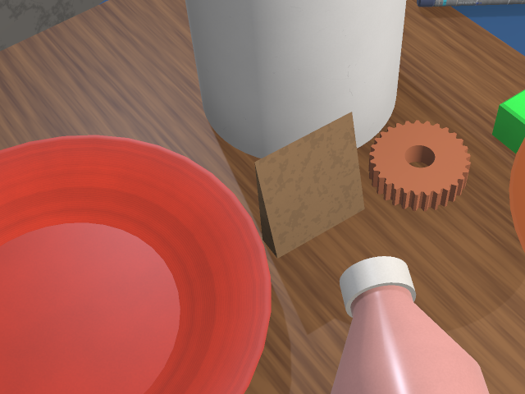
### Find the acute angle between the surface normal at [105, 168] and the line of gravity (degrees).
27°

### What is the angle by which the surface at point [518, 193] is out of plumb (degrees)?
28°

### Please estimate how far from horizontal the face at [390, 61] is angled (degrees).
90°

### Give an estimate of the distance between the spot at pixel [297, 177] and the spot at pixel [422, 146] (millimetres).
81mm

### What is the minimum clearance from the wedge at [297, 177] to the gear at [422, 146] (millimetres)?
11mm

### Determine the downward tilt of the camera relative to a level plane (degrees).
51°

